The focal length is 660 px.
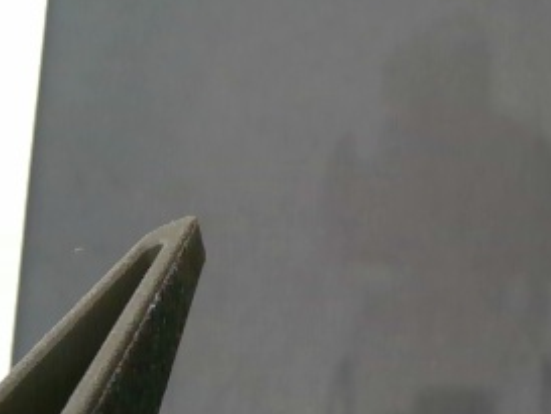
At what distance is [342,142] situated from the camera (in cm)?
36.6

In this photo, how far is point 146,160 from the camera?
39.0cm

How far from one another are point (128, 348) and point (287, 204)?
273 mm

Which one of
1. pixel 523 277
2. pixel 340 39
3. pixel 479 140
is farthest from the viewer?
pixel 340 39

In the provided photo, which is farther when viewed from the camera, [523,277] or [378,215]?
[378,215]

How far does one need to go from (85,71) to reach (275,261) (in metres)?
0.160

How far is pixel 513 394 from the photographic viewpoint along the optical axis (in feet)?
1.021

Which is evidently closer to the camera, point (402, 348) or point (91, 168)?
point (402, 348)

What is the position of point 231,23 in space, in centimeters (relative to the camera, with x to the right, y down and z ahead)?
(-2.3, -10.5, 39.8)

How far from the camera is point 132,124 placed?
0.398 meters

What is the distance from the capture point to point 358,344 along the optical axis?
338mm

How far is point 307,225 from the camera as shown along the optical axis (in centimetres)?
36.0

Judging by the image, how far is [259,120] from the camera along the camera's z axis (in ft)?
1.247

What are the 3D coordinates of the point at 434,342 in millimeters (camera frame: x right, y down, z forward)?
(83, 70, 328)

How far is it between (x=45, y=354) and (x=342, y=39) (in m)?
0.317

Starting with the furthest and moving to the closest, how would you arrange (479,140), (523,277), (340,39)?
(340,39)
(479,140)
(523,277)

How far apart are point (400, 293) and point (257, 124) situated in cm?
12.5

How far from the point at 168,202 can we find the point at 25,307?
97 millimetres

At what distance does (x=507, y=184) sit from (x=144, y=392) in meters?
0.281

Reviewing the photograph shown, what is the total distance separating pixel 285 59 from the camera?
1.264 feet

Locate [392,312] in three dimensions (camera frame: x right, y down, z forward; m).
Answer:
(0.062, 0.055, 0.337)

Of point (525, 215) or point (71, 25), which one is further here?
point (71, 25)

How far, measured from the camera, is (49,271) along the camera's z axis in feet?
1.274
